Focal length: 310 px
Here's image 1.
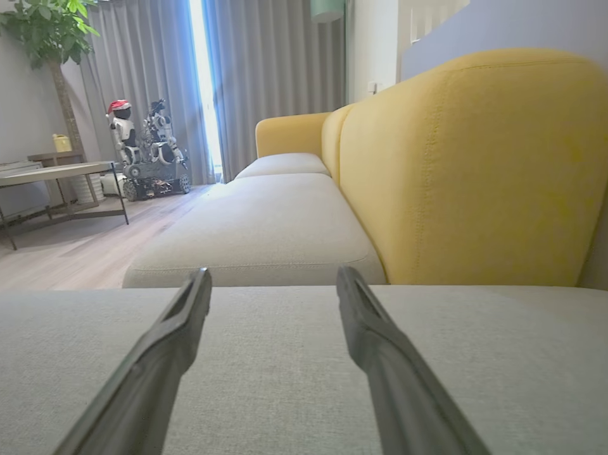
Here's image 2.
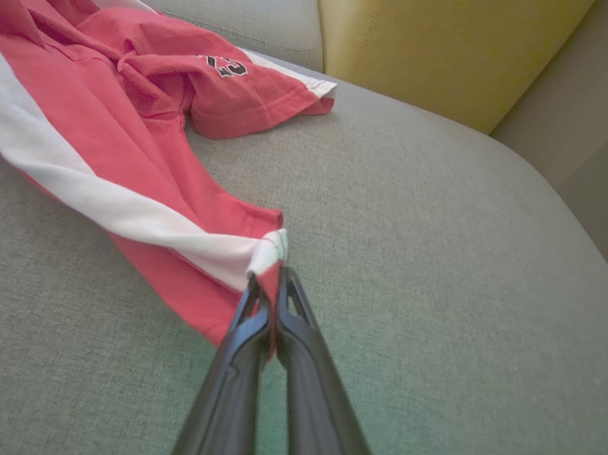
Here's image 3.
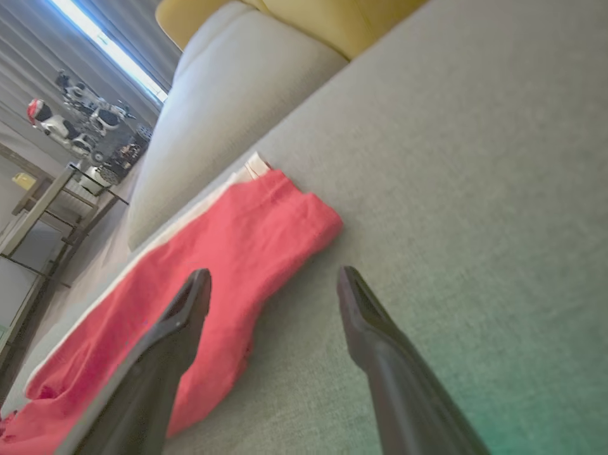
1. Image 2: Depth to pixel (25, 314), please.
Approximately 119mm
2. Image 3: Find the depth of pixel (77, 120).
Approximately 2980mm
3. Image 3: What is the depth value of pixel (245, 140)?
Approximately 536mm
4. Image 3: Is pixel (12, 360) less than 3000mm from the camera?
Yes
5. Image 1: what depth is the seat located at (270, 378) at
Approximately 253mm
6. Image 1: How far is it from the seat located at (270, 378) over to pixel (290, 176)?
Approximately 1249mm
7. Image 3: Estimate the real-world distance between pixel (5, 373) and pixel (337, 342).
Approximately 2741mm
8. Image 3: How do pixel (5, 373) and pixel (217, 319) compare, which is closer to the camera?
Pixel (217, 319)
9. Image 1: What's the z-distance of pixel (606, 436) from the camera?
Approximately 205mm
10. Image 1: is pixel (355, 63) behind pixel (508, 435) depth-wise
Yes
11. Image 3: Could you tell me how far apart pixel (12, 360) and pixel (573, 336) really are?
Approximately 2821mm
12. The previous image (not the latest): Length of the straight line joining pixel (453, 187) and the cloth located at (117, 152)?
Approximately 288mm
